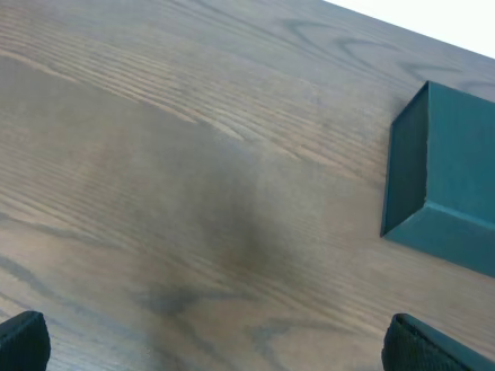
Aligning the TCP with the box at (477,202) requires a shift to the right.
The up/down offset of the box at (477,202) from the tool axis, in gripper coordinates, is 0.079 meters down.
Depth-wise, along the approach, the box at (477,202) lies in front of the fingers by 0.241 meters.
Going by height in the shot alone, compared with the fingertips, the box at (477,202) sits higher.
